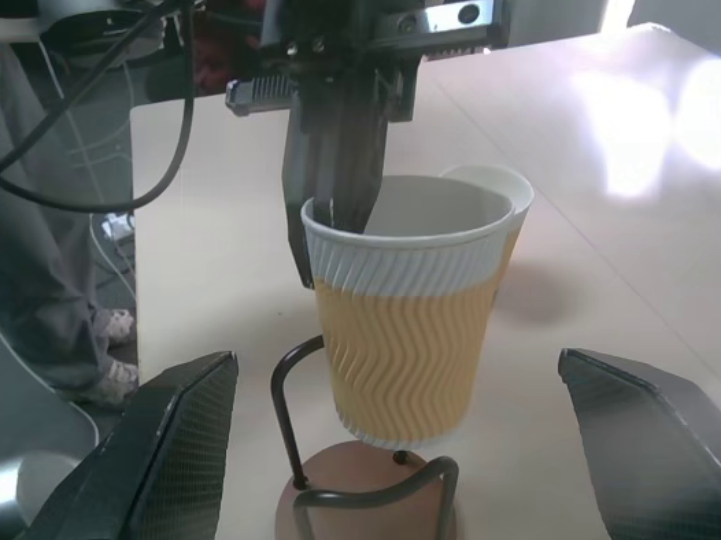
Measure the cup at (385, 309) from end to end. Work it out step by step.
Physical size ≈ 10.3 cm
Edges: (355, 435), (417, 178)
Size in pixels = sqrt((417 - 355)^2 + (435 - 178)^2) = 264 px
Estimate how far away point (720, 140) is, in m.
0.598
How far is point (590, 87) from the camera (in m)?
0.695
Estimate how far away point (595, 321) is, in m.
0.417
